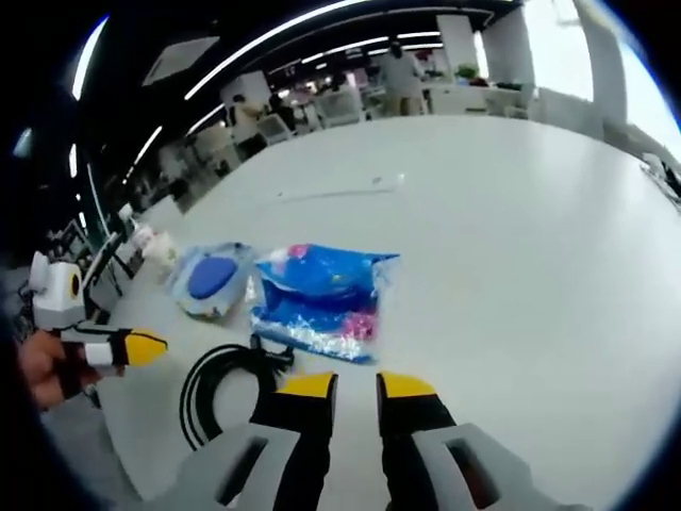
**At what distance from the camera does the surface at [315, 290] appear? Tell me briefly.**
Along the camera's viewing axis, the surface at [315, 290] is 19.1 cm out.

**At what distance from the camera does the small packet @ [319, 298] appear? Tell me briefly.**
Along the camera's viewing axis, the small packet @ [319, 298] is 18.9 cm out.

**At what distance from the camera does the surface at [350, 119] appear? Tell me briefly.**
Along the camera's viewing axis, the surface at [350, 119] is 214.7 cm out.

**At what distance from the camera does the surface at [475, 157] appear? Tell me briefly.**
Along the camera's viewing axis, the surface at [475, 157] is 34.4 cm out.

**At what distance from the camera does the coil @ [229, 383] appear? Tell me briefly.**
Along the camera's viewing axis, the coil @ [229, 383] is 16.8 cm out.

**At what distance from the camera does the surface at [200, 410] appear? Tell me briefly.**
Along the camera's viewing axis, the surface at [200, 410] is 14.0 cm out.

